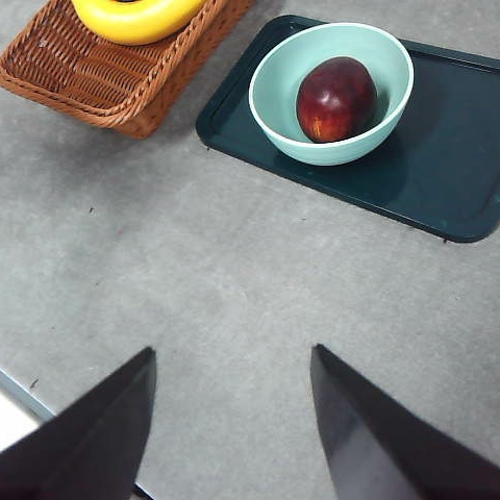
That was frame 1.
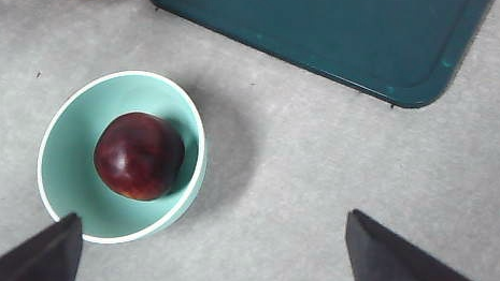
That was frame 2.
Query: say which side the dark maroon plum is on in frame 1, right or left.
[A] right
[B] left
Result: [A] right
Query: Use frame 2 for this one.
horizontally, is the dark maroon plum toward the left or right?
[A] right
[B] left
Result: [B] left
